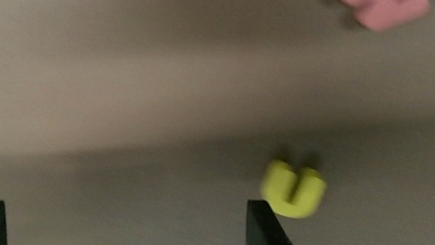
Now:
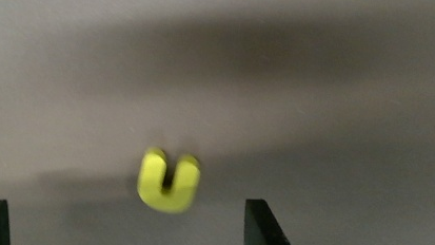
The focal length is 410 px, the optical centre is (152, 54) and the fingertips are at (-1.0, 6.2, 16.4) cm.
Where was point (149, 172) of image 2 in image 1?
[274, 182]
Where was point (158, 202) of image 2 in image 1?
[281, 207]
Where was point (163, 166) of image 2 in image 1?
[291, 178]
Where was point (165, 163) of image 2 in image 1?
[294, 176]
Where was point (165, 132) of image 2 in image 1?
[292, 147]
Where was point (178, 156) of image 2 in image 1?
[301, 169]
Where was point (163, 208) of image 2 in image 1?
[285, 213]
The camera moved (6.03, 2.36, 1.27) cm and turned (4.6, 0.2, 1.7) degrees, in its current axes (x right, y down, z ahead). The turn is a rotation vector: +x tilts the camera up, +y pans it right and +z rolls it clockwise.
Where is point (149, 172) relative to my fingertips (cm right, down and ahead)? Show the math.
In image 1: (274, 182)
Lens distortion: small
Corrected for the turn = (274, 182) rotated by (-4.6, -0.2, -1.7) degrees = (280, 215)
Disparity in x = 280 - 149 = 131 px
Pixels from centre = 280 - 152 = 128 px
Depth = (focal length * move right - pixels from centre * move ahead) / disparity = (410 * 6.03 - 128 * 1.27) / 131 = (2472.3 - 162.56) / 131 = 2309.74 / 131 = 17.6 cm
Right of the camera = (x - centre x) * depth / focal length = (149 - 152) * 17.6 / 410 = -0.1 cm
Down from the camera = (y - centre y) * depth / focal length = (172 - 54) * 17.6 / 410 = 5.1 cm
Offset = (right, down, depth) - fingertips = (-0.1, 5.1, 17.6) - (-1.0, 6.2, 16.4) = (0.9, -1.1, 1.2) cm
Is that point where the fingertips would close? maybe
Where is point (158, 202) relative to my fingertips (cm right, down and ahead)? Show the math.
In image 1: (281, 207)
Lens distortion: small
Corrected for the turn = (281, 207) rotated by (-4.6, -0.2, -1.7) degrees = (289, 241)
Disparity in x = 289 - 158 = 131 px
Pixels from centre = 289 - 152 = 137 px
Depth = (focal length * move right - pixels from centre * move ahead) / disparity = (410 * 6.03 - 137 * 1.27) / 131 = (2472.3 - 173.99) / 131 = 2298.31 / 131 = 17.5 cm
Right of the camera = (x - centre x) * depth / focal length = (158 - 152) * 17.5 / 410 = 0.3 cm
Down from the camera = (y - centre y) * depth / focal length = (202 - 54) * 17.5 / 410 = 6.3 cm
Offset = (right, down, depth) - fingertips = (0.3, 6.3, 17.5) - (-1.0, 6.2, 16.4) = (1.3, 0.1, 1.1) cm
Is that point where the fingertips would close? maybe
